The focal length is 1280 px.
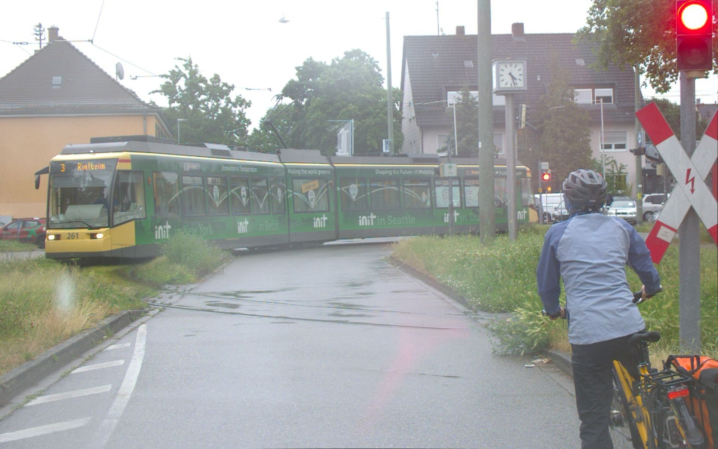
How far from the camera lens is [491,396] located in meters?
9.92

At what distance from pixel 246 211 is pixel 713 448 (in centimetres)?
3437

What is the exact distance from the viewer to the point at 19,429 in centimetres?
870

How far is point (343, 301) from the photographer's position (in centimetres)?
1938

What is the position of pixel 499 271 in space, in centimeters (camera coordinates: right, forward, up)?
(219, 1967, -79)

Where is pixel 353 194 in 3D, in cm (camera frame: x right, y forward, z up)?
(-10, 4695, 93)

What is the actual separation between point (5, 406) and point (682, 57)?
1226 inches

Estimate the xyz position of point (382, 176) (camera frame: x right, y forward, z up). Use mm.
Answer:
(979, 47937, 1634)

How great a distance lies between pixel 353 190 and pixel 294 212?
4112 millimetres

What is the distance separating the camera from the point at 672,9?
109ft

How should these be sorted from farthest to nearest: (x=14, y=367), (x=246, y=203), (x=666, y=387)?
1. (x=246, y=203)
2. (x=14, y=367)
3. (x=666, y=387)

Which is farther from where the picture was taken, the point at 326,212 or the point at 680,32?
the point at 326,212

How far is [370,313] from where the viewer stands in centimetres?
1731

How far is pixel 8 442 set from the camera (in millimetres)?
8500

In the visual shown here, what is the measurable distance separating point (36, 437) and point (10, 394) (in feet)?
3.49

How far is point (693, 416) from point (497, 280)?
12.9 meters

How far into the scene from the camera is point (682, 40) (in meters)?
37.3

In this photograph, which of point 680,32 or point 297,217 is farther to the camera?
point 297,217

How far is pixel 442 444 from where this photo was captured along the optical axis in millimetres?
8055

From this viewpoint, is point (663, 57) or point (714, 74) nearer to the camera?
point (663, 57)

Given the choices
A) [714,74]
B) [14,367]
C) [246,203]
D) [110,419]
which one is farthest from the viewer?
[714,74]

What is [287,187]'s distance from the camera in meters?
42.6

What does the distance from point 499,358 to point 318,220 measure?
3315cm
